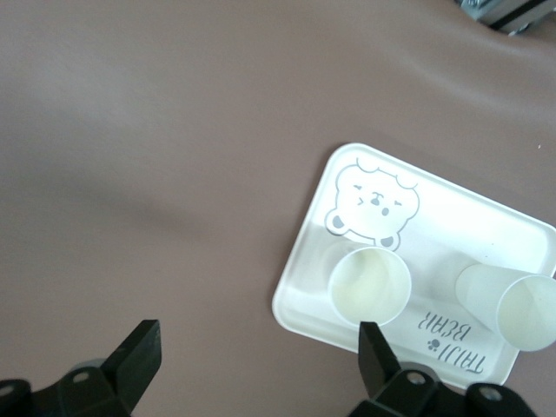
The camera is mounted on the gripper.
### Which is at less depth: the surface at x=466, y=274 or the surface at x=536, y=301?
The surface at x=536, y=301

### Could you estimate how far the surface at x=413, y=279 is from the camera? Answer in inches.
Around 15.5 inches

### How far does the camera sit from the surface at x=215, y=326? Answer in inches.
Around 14.9 inches

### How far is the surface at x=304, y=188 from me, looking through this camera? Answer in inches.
Around 14.7 inches

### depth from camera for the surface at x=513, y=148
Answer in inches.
Around 15.5 inches

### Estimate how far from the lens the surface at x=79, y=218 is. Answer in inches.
Around 13.9 inches

